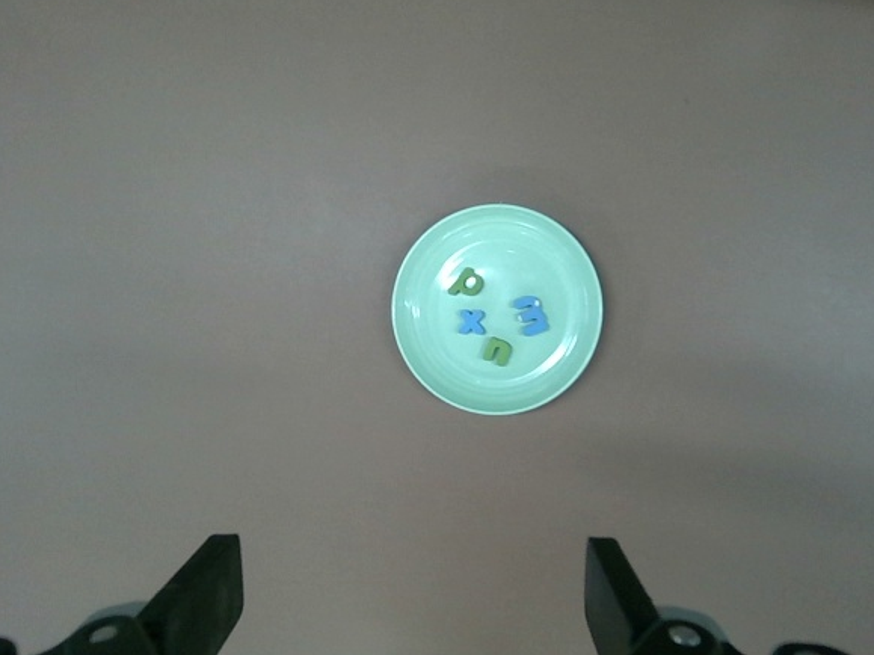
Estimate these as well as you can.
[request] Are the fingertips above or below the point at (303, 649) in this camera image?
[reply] Above.
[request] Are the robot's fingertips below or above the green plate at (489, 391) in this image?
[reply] Below.
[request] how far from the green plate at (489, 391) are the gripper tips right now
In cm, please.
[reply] About 42 cm.
